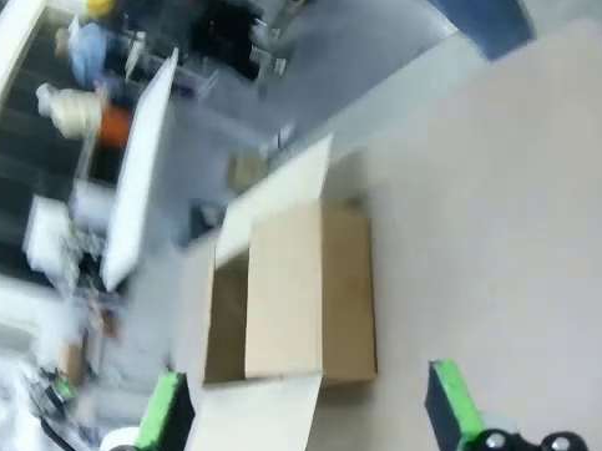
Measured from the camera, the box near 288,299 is 24.9 inches away.
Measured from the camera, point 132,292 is 172.1 inches away.
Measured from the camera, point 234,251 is 33.2 inches away.
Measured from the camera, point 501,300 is 18.6 inches away.
